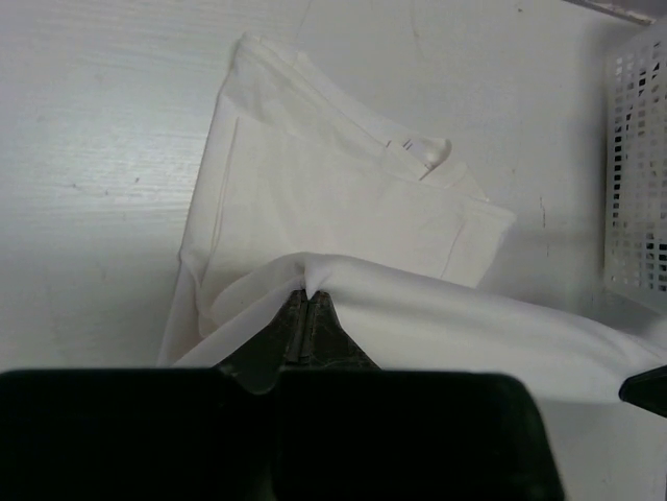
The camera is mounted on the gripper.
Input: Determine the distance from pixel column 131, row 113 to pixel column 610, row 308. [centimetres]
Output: My estimate is 56.2 cm.
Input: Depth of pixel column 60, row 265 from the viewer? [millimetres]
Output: Somewhere near 265 mm.
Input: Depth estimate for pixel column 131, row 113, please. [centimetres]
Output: I'd estimate 27.5 cm.
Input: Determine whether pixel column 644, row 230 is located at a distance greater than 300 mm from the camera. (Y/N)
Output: Y
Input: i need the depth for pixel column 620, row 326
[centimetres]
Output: It's 51.6 cm away.
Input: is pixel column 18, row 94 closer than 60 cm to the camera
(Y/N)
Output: Y
